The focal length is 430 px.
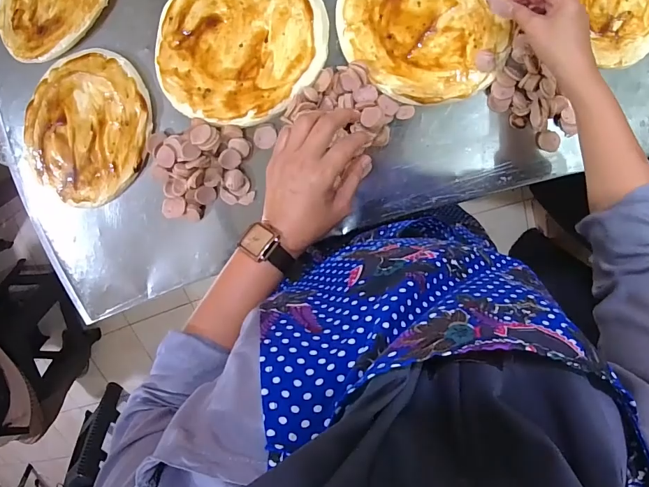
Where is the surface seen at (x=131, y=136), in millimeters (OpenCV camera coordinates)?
(-248, -137, 494)

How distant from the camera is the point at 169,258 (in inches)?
22.03

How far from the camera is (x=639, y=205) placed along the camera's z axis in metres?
0.300

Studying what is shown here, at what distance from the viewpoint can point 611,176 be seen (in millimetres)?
327

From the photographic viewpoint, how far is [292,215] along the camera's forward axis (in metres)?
0.394

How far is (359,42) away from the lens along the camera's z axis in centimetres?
44.8

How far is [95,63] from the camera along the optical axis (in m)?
0.458

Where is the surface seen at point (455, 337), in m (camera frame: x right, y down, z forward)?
(0.062, 0.045, 0.194)

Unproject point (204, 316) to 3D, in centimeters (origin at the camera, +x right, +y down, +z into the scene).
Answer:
(-11.6, 6.6, 39.2)

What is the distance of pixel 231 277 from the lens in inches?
15.63

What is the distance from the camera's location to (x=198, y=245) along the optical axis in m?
0.555

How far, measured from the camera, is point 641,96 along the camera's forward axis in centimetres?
45.0
